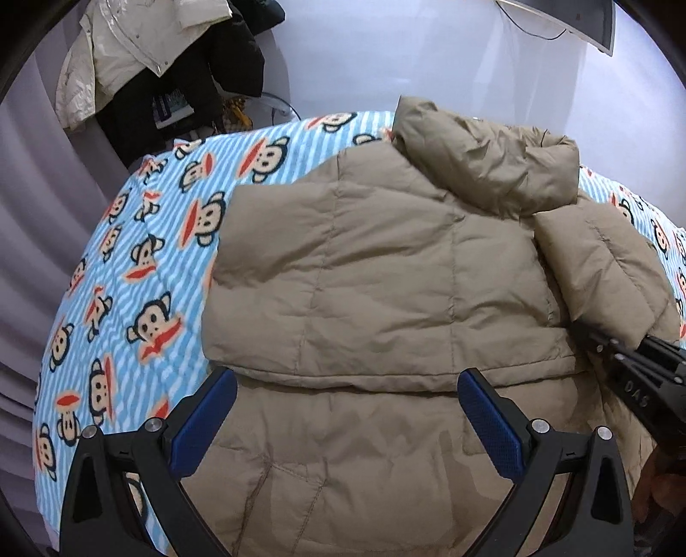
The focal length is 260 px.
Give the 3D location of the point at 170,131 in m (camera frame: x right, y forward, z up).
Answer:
(-0.593, 0.618, 0.542)

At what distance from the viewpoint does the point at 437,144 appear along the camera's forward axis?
0.254m

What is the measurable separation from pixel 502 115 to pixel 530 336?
1018 millimetres

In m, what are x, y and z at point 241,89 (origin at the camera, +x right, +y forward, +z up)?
(-0.324, 0.587, 0.627)

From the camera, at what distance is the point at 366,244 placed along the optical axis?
221 mm

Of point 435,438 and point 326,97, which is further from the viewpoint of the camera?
point 326,97

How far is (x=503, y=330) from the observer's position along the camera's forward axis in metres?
0.180

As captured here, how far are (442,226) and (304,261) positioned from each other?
12.6 centimetres

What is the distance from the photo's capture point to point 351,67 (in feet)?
2.221

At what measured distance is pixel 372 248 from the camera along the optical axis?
0.721 feet

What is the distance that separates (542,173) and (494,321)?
0.214 metres

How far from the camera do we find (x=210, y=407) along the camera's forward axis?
79 millimetres

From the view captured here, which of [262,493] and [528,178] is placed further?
[528,178]

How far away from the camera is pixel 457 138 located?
254 mm

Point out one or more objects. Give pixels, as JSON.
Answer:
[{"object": "hanging cream coat", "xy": [129, 47]}, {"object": "bedsheet", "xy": [129, 266]}, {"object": "tan puffer jacket", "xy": [386, 274]}]

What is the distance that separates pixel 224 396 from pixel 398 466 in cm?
14.0

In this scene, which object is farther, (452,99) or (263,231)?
(452,99)

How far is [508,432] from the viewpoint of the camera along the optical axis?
0.199ft
